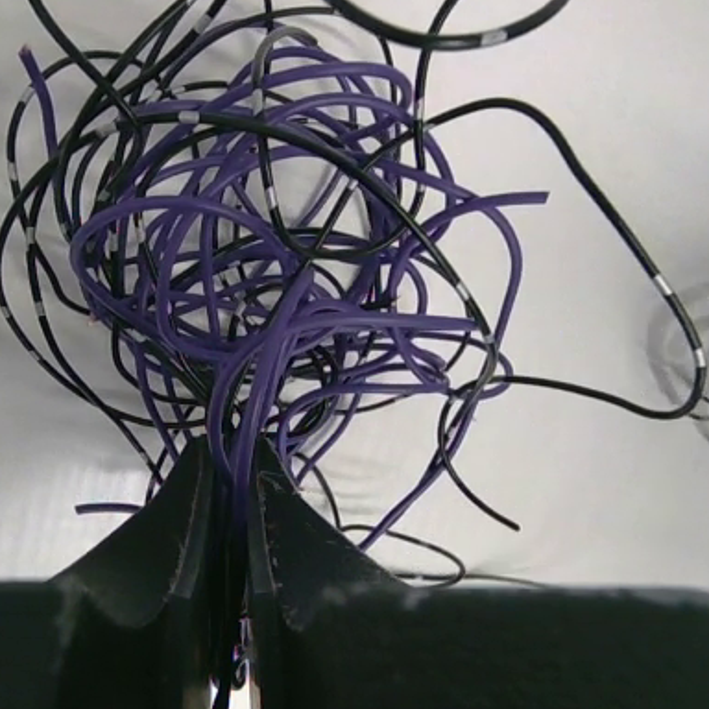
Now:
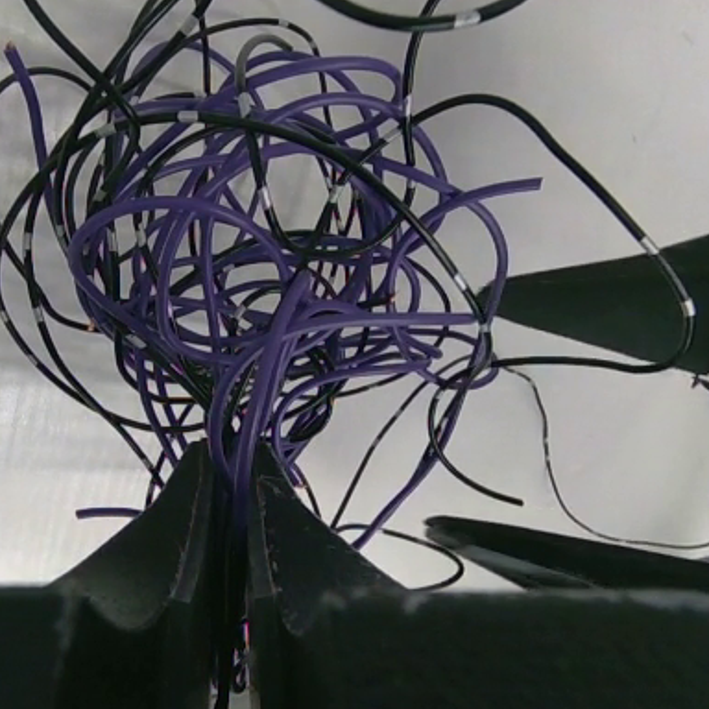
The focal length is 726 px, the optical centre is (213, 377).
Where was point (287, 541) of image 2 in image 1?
on the gripper
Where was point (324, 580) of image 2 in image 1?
on the gripper
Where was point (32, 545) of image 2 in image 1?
hidden
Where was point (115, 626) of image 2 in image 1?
on the gripper
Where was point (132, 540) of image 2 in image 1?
on the gripper
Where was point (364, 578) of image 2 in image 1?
on the gripper
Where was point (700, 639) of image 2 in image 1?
on the gripper
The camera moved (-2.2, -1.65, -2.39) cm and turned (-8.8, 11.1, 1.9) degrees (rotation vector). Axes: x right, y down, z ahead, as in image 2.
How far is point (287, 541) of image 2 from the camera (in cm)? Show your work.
In image 1: it moves with the camera, so can't triangulate
Estimated depth ≈ 9.0 cm
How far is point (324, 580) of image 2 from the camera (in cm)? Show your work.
In image 1: it moves with the camera, so can't triangulate
Estimated depth ≈ 7.8 cm
